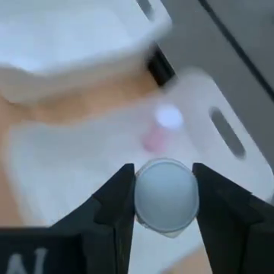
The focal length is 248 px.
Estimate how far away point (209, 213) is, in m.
0.084
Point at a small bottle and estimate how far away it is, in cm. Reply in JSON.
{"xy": [164, 193], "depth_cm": 8.9}
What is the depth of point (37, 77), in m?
0.232
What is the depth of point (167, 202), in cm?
8.9
